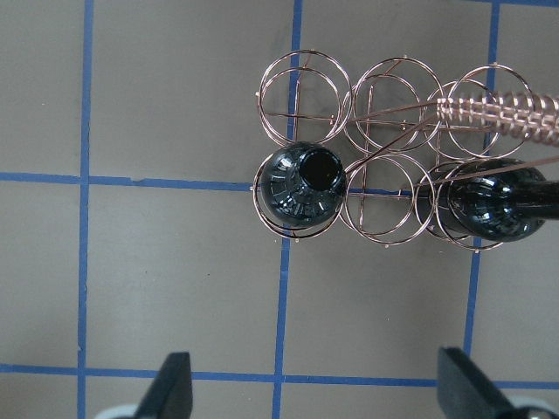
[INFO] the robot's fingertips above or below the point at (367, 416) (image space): above
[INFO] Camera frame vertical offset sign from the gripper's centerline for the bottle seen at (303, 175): up
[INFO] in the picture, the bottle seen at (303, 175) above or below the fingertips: above
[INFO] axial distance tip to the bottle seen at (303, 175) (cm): 8
